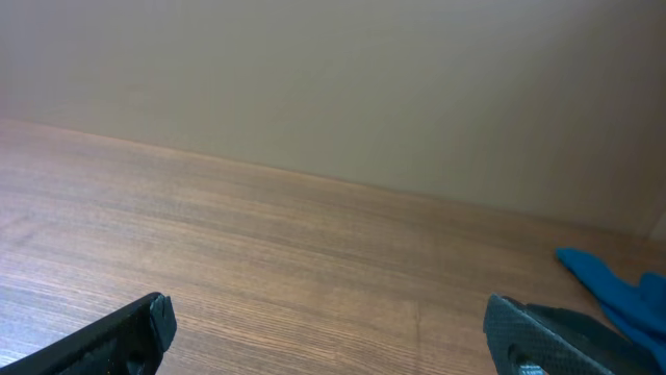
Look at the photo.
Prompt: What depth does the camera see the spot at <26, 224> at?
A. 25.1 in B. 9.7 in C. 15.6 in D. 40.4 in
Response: C

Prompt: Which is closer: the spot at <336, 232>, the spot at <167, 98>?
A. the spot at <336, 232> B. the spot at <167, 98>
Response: A

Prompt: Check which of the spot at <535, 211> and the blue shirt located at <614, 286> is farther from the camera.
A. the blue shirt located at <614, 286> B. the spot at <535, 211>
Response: B

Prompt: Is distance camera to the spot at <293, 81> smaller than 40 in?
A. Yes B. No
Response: A

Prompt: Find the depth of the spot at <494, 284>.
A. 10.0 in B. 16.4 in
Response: B

